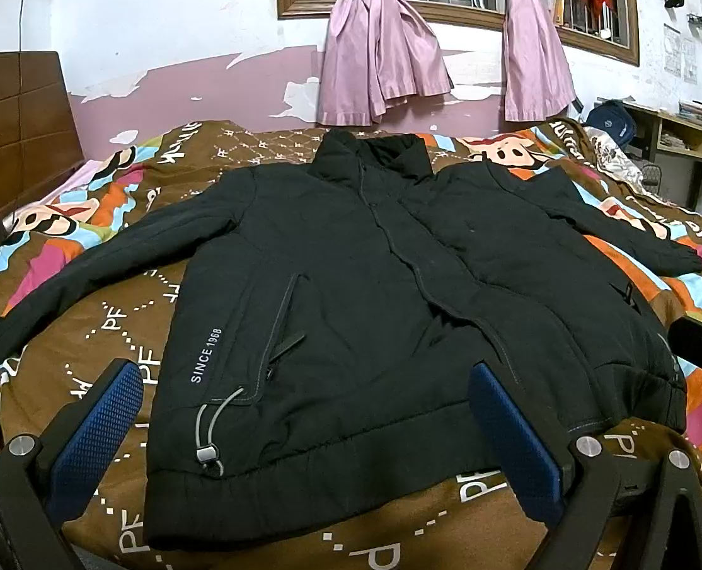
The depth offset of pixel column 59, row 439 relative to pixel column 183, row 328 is -21.2 cm.
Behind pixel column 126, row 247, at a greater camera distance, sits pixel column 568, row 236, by 7.9 cm.
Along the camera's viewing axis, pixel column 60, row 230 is 59.0 cm out.
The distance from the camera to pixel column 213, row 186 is 58.5 cm.
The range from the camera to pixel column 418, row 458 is 17.8 cm.
